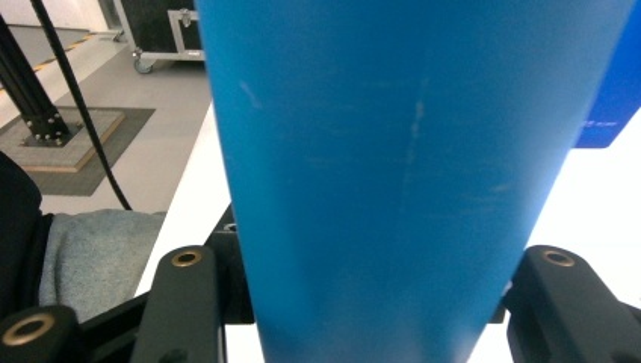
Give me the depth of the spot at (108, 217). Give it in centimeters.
34 cm.
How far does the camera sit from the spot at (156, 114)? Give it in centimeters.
171 cm.
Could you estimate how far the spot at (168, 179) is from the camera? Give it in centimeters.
133 cm.
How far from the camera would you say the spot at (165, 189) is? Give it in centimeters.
129 cm.
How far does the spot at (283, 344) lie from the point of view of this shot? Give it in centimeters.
7 cm.
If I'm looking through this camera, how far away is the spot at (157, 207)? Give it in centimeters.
121 cm.
